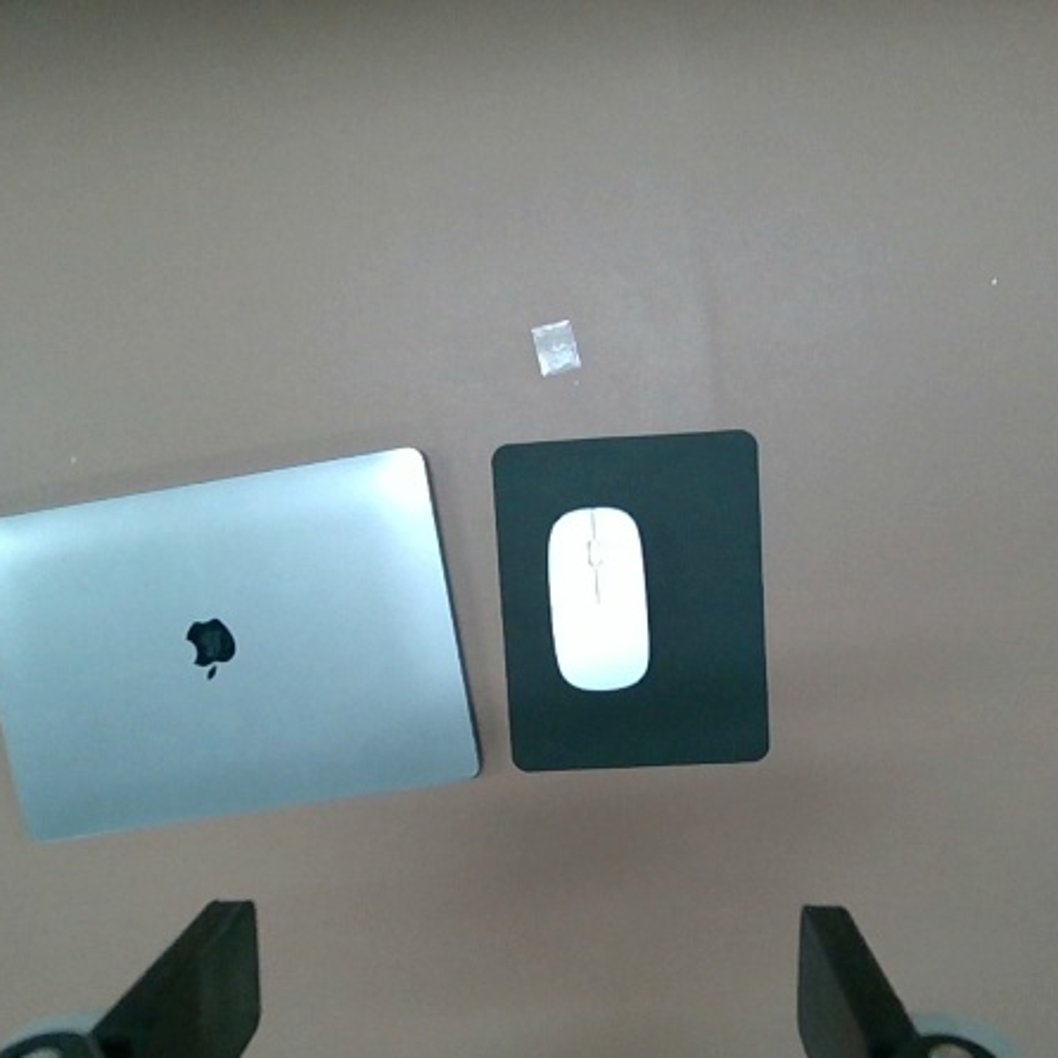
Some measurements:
[request] If you number the objects in this photo along a horizontal line so that the laptop gets a smaller number than the mouse, do you start counting from the right or left?
[reply] Left
[request] If both were moved onto an empty tray, which would take up more of its surface, the laptop or the mouse?
[reply] The laptop
[request] If the laptop is the target, which direction of camera turn would correct the aim, right or left?
[reply] Left
[request] Held up at the same distance, which would hide a smaller area of the wall behind it, the mouse or the laptop?
[reply] The mouse
